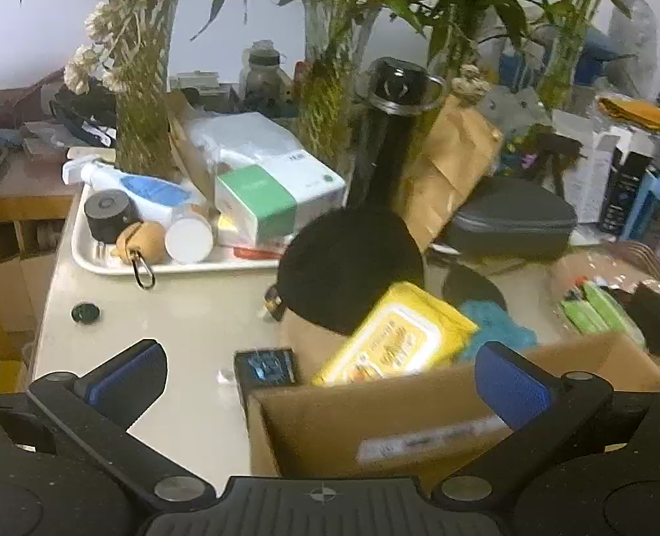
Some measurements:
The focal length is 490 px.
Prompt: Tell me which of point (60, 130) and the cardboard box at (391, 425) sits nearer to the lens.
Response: cardboard box at (391, 425)

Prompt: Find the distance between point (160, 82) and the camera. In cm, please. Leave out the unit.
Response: 58.6

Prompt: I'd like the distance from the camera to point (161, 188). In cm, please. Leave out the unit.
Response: 58.7

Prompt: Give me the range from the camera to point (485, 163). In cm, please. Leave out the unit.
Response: 57.0

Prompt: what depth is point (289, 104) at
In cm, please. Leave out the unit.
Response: 96.0

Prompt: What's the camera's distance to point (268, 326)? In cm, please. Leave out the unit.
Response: 49.7

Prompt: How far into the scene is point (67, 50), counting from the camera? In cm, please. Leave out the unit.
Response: 94.0

